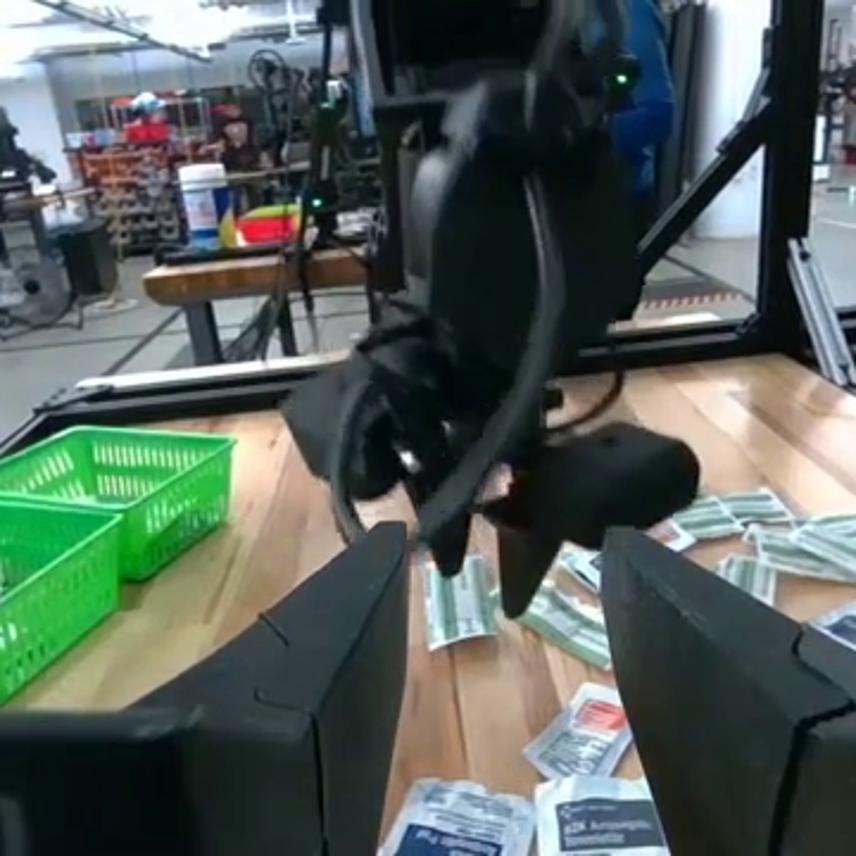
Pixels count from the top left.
What left-right and up-down translation of the end effector aligns it with the white packet at (x=578, y=747), leaving depth alone (centimetres)?
right by 4.3 cm, then down by 17.5 cm
Looking down from my wrist, is the green bin at (x=177, y=507) off to my left?
yes
Would the green bin at (x=177, y=507) remain out ahead of the end effector after it moves 60 cm forward?
no
